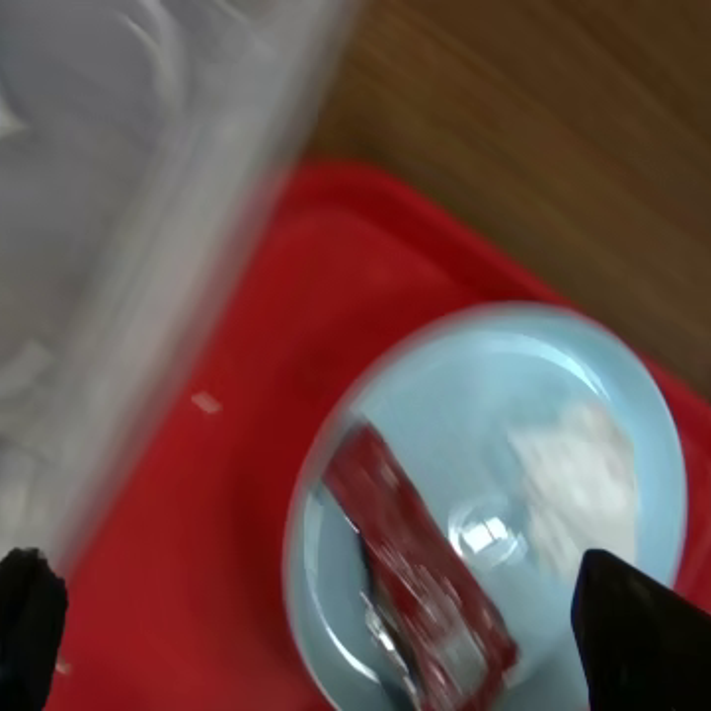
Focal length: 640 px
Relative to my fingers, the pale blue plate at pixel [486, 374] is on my right.
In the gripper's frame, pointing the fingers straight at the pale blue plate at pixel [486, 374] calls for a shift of 70 mm to the right and 51 mm down.
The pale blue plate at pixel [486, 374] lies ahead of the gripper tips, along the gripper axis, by 166 mm.
